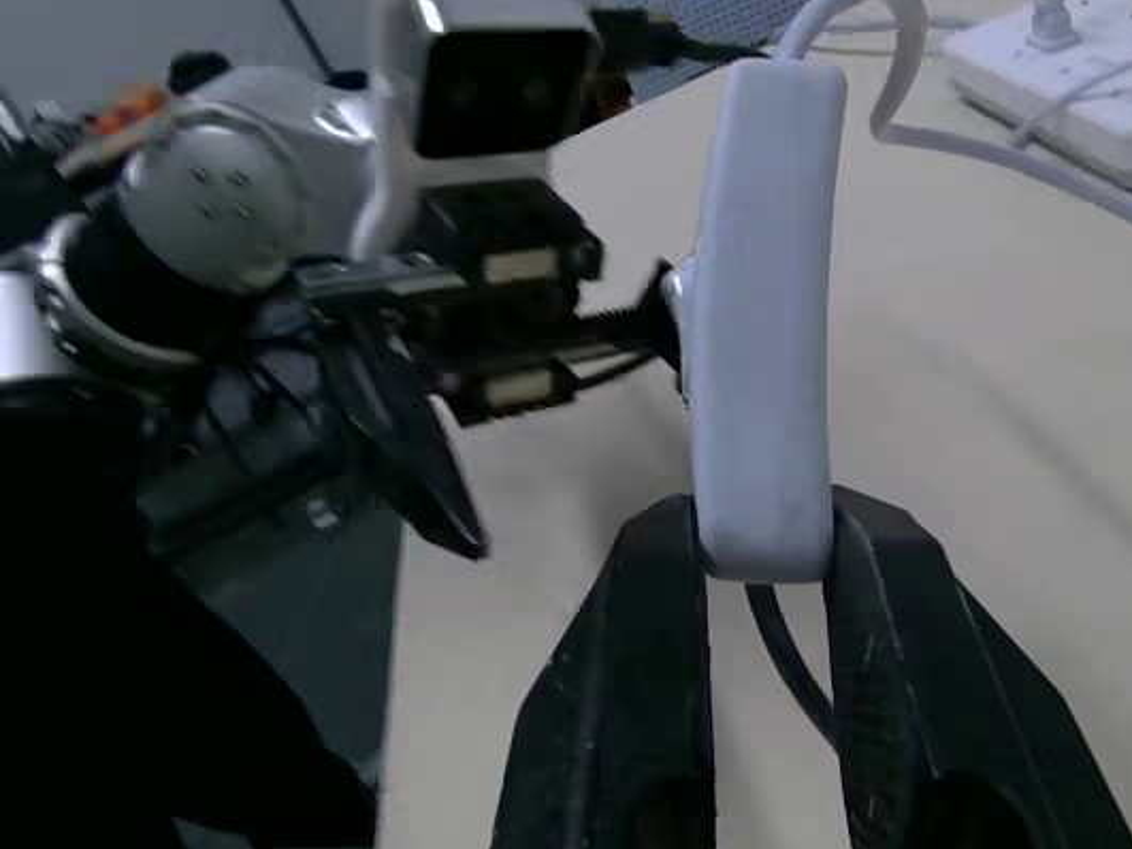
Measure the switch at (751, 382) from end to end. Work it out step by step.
True size ≈ 5.9 cm
Edge pixels: (746, 582), (761, 62)
Size in the image = √((761 - 746)² + (582 - 62)²) = 520 px
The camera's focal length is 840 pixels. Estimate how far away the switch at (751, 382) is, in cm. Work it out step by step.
Depth = focal length × true size / size in the image = 840 × 5.9 / 520 = 9.5 cm
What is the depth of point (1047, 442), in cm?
26.6
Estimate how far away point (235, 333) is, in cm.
30.5
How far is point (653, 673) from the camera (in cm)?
6.5
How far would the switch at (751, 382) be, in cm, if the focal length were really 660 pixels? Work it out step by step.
Depth = focal length × true size / size in the image = 660 × 5.9 / 520 = 7.5 cm
